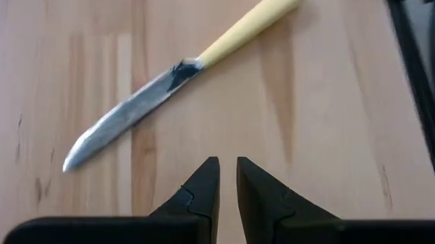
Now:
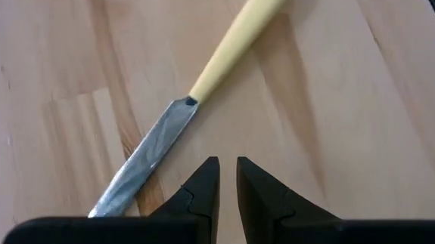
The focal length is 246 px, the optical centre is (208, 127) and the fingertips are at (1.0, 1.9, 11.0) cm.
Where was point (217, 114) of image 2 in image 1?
[215, 82]
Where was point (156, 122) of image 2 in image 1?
[164, 71]
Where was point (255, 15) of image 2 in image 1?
[272, 7]
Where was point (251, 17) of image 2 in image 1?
[268, 8]
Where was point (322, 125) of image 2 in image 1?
[299, 117]
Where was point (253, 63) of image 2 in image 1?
[254, 51]
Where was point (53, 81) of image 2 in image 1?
[86, 17]
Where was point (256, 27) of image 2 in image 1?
[269, 19]
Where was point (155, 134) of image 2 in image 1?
[161, 81]
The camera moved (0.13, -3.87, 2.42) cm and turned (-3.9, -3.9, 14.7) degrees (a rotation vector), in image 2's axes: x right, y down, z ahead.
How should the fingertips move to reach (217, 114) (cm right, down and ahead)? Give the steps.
Match in image 1: (215, 82)
Lens distortion: small
Without the rotation = (215, 82) rotated by (3.9, 3.9, -14.7) degrees = (218, 62)
Disparity in y = 62 - 114 = -52 px
Pixels from centre = 62 - 127 = -65 px
Depth = (focal length * move down - pixels from centre * move ahead) / disparity = (246 * (-3.87) - (-65) * 2.42) / (-52) = (-952.02 - (-157.3)) / (-52) = -794.72 / (-52) = 15.3 cm
Right of the camera = (x - centre x) * depth / focal length = (217 - 208) * 15.3 / 246 = 0.6 cm
Down from the camera = (y - centre y) * depth / focal length = (114 - 127) * 15.3 / 246 = -0.8 cm
From the fingertips = (right, down, depth) - fingertips = (0.6, -0.8, 15.3) - (1.0, 1.9, 11.0) = (-0.4, -2.7, 4.3) cm
Would the fingertips close on that exact spot? no
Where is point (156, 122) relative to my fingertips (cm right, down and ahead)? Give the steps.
Match in image 1: (164, 71)
Lens distortion: small
Without the rotation = (164, 71) rotated by (3.9, 3.9, -14.7) degrees = (165, 65)
Disparity in y = 65 - 122 = -57 px
Pixels from centre = 65 - 127 = -62 px
Depth = (focal length * move down - pixels from centre * move ahead) / disparity = (246 * (-3.87) - (-62) * 2.42) / (-57) = (-952.02 - (-150.04)) / (-57) = -801.98 / (-57) = 14.1 cm
Right of the camera = (x - centre x) * depth / focal length = (156 - 208) * 14.1 / 246 = -3.0 cm
Down from the camera = (y - centre y) * depth / focal length = (122 - 127) * 14.1 / 246 = -0.3 cm
From the fingertips = (right, down, depth) - fingertips = (-3.0, -0.3, 14.1) - (1.0, 1.9, 11.0) = (-4.0, -2.2, 3.1) cm
Would the fingertips close on that exact spot? no
